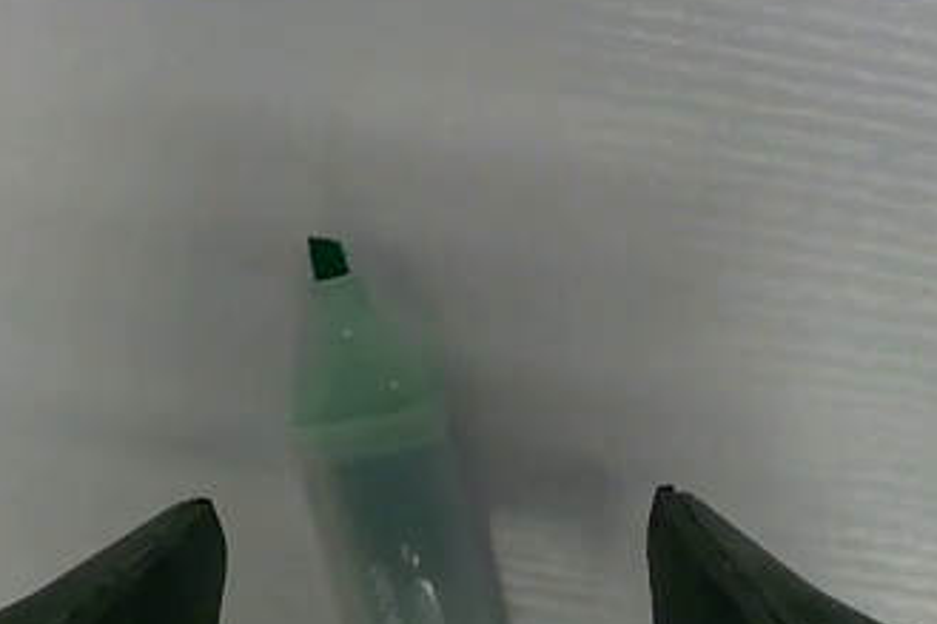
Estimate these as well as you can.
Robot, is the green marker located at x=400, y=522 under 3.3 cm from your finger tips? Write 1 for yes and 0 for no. 1
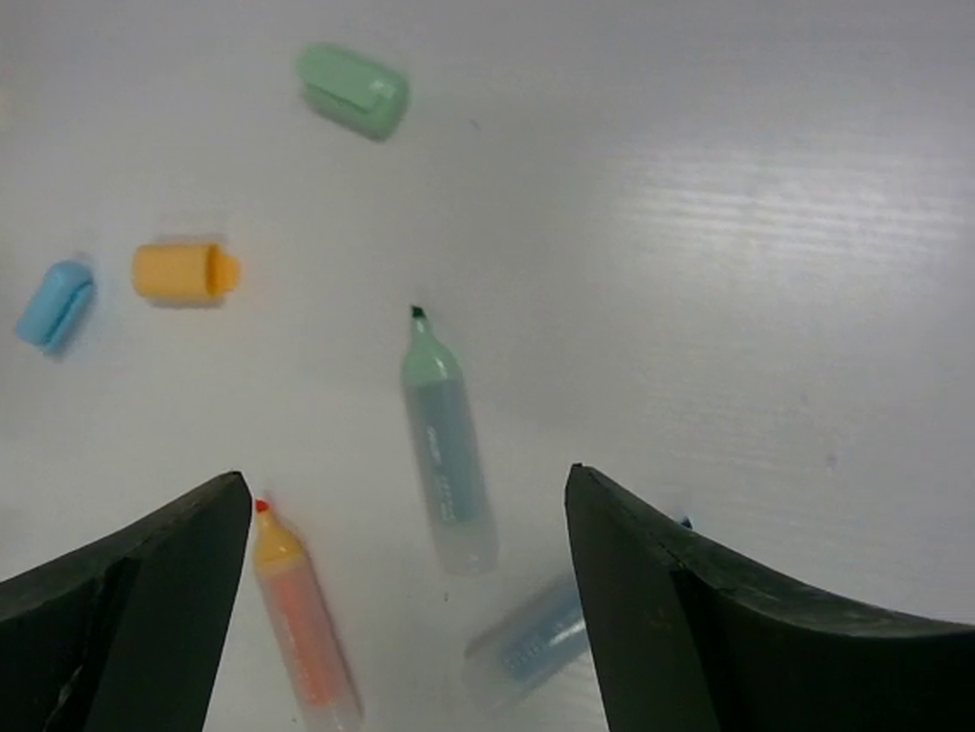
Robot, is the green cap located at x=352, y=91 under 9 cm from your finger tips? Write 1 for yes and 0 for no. 0
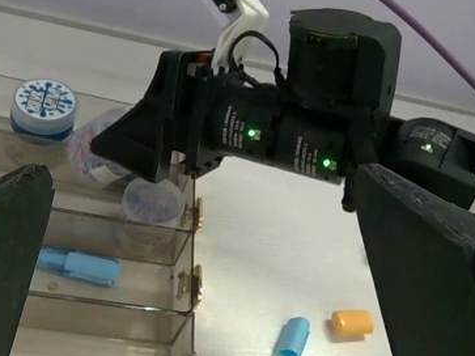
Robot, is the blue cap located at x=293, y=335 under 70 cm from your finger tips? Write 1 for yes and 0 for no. 1
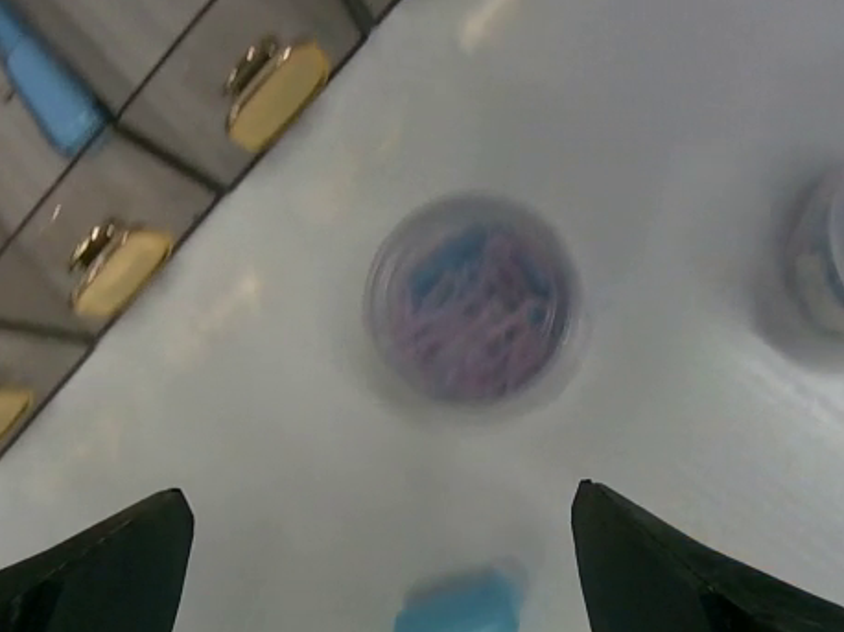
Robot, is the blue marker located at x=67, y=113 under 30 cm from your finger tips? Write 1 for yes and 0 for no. 1
